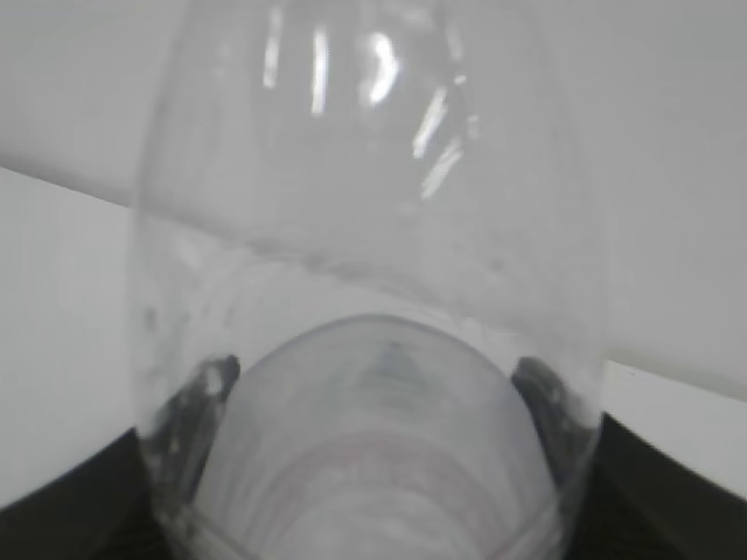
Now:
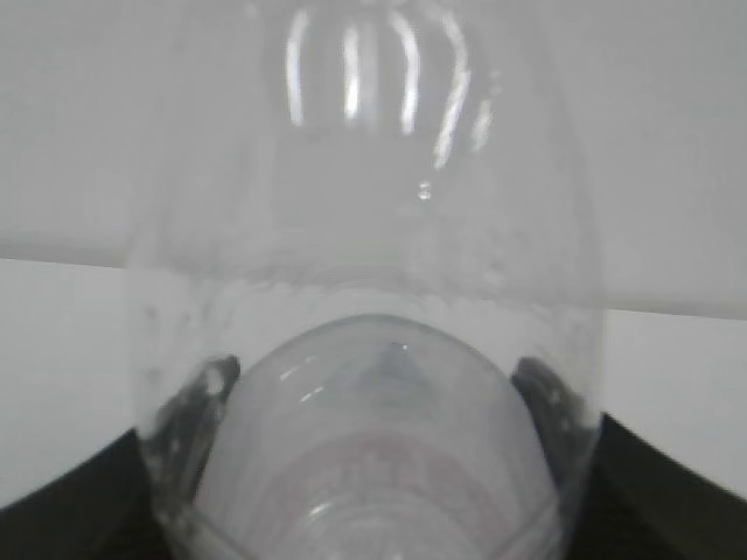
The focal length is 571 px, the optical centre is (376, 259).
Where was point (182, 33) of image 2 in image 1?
[565, 123]
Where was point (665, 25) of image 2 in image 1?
out of view
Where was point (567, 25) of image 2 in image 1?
out of view
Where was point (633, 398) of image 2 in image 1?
out of view
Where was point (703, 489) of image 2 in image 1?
on the gripper
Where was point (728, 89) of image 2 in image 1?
out of view
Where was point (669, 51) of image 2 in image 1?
out of view
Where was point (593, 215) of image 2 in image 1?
out of view
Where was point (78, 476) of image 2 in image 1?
on the gripper
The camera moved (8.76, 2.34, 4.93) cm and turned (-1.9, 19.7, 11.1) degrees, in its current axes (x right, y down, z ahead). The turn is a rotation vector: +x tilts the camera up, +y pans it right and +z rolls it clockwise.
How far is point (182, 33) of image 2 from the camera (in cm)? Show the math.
Same point in image 1: (565, 123)
Lens distortion: small
With the camera's turn undone = (565, 123) rotated by (1.9, -19.7, -11.1) degrees = (334, 95)
Parallax in x = 334 - 182 = 152 px
Pixels from centre = 334 - 376 = -42 px
Depth = (focal length × move right - pixels from centre × move ahead) / parallax = (571 × 8.76 - (-42) × 4.93) / 152 = (5001.96 - (-207.06)) / 152 = 5209.02 / 152 = 34.3 cm
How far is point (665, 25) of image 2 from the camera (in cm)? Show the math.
Same point in image 1: out of view, so can't triangulate
Depth ≈ 32.0 cm
